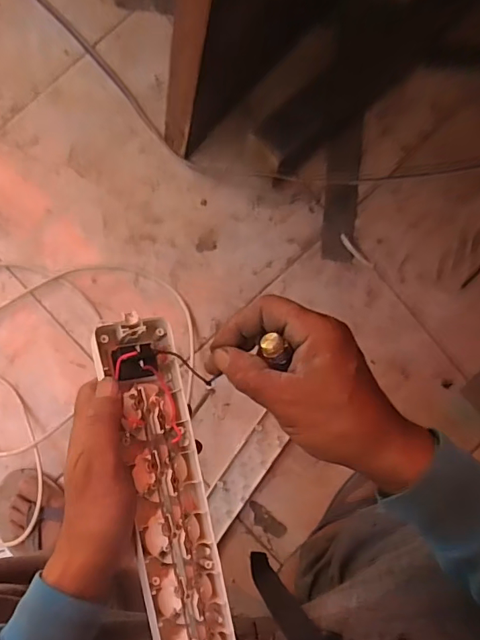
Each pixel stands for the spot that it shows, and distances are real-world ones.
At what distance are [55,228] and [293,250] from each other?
34.2cm

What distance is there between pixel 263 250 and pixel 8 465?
1.574ft

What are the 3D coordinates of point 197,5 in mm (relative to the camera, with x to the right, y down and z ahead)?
(-43, -264, 520)

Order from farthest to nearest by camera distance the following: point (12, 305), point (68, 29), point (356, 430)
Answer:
point (68, 29), point (12, 305), point (356, 430)

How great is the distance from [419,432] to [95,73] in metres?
0.69

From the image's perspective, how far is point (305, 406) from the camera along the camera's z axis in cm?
28.5

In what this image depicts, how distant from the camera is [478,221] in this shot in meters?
0.85

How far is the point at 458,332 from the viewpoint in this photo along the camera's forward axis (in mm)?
799

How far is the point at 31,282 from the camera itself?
684 millimetres

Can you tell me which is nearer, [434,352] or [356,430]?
[356,430]

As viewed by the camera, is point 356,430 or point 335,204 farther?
point 335,204

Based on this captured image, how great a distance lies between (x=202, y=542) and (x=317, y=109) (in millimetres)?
605

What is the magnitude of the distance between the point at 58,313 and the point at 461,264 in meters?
0.61

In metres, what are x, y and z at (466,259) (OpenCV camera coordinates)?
(0.339, -0.071, 0.828)

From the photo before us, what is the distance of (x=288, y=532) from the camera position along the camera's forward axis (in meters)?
0.68

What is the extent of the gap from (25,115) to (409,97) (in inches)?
21.86

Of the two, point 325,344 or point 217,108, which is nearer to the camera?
point 325,344

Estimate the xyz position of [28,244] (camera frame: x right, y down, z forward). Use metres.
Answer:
(-0.297, -0.095, 0.695)

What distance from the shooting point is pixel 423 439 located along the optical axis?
298mm

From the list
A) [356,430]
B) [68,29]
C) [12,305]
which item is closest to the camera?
[356,430]

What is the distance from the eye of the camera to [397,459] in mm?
278

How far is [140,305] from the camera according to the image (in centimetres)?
70.9

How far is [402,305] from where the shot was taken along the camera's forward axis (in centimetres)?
78.9
